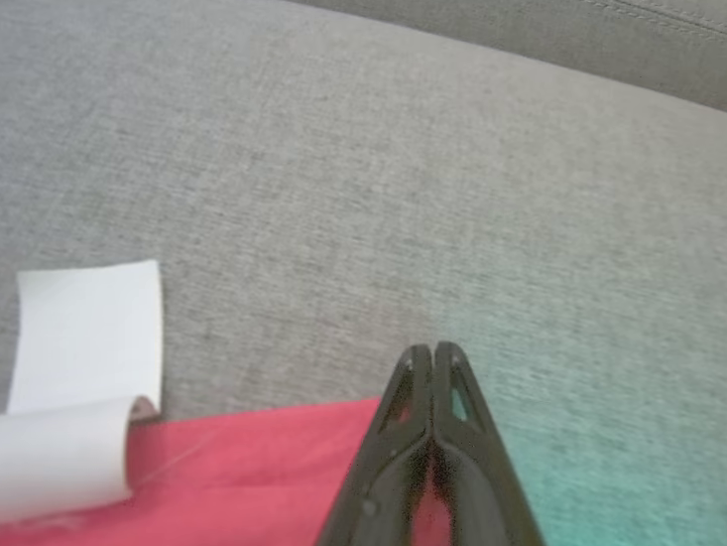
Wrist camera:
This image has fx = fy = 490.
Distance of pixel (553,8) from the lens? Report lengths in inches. 11.0in
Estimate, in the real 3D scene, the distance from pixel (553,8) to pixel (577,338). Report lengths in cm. 24.5cm
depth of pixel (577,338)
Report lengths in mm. 108mm
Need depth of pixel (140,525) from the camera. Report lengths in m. 0.077m
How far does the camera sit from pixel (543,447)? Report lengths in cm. 9.3cm
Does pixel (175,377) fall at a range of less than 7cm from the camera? no
